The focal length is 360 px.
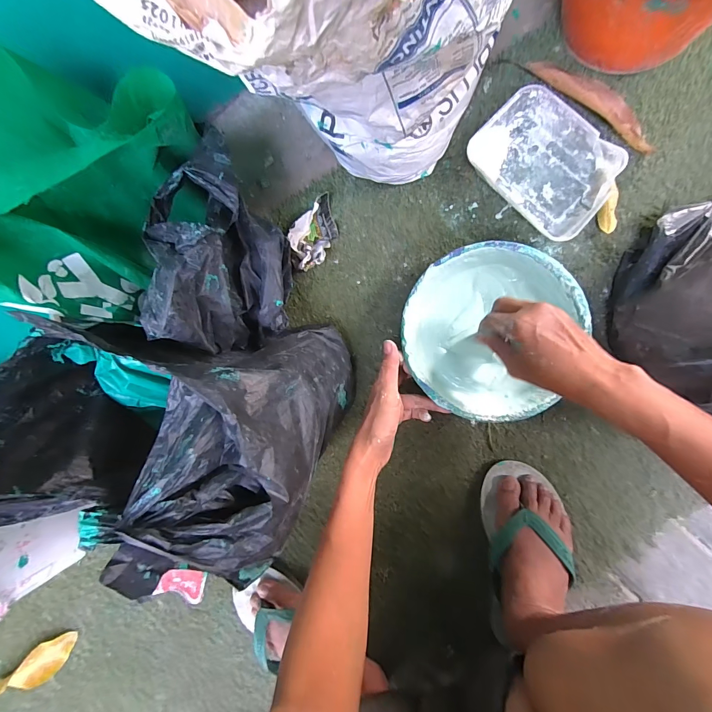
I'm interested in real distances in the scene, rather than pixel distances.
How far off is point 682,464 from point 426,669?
456 mm

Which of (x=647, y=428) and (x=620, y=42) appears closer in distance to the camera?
(x=647, y=428)

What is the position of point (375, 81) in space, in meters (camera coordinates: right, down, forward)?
(0.017, -0.242, 0.319)

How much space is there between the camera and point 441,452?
491 millimetres

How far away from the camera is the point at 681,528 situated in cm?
45.5

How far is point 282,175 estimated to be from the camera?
515 mm

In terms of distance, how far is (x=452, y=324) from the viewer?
0.450 metres

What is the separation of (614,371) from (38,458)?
0.527 metres

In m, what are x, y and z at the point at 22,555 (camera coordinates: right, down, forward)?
(-0.427, 0.255, 0.464)

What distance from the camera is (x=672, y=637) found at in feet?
0.536

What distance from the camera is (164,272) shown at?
284 millimetres

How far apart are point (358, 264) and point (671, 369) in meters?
0.369

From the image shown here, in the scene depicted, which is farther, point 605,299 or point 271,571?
point 271,571

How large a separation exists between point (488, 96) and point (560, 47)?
97 mm

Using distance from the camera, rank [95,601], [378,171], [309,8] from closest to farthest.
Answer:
[309,8], [378,171], [95,601]

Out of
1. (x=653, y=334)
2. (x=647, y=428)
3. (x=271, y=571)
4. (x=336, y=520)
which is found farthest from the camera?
(x=271, y=571)

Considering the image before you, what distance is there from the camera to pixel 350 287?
0.499m

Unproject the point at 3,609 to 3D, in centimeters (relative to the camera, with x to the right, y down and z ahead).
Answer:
(-44.5, 31.9, 45.7)

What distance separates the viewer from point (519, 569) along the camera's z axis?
428 millimetres

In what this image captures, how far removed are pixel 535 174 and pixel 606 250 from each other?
0.131 metres

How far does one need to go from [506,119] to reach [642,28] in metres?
0.138

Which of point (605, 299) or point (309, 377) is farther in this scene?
point (605, 299)

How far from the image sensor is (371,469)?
1.194ft
